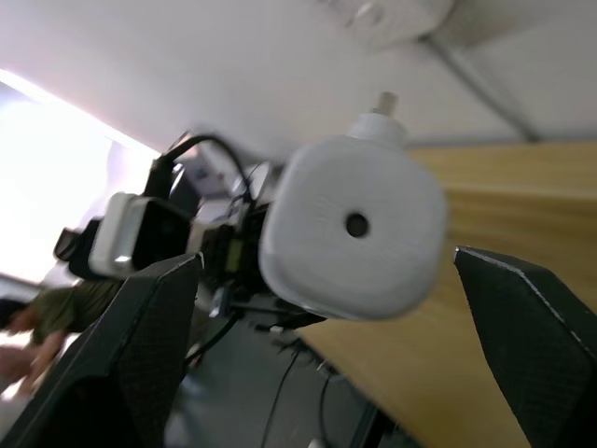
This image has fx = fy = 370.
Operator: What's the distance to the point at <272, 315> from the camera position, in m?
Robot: 0.19 m
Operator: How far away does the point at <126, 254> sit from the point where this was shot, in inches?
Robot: 7 in
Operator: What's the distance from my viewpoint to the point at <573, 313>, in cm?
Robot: 6 cm
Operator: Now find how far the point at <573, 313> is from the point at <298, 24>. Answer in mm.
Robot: 391 mm
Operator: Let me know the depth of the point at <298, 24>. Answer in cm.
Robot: 38 cm
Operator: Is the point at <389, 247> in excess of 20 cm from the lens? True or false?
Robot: false
